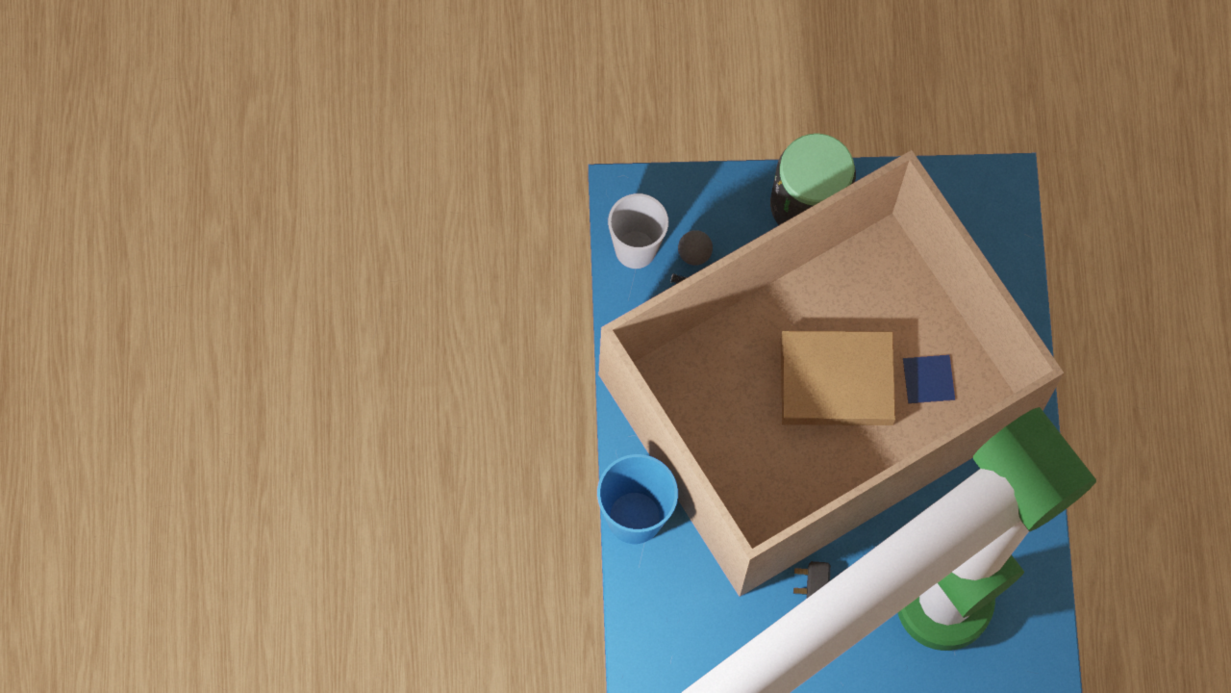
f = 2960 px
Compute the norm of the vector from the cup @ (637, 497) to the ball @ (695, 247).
0.29 m
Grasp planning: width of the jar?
0.10 m
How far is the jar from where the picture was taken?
3.30 m
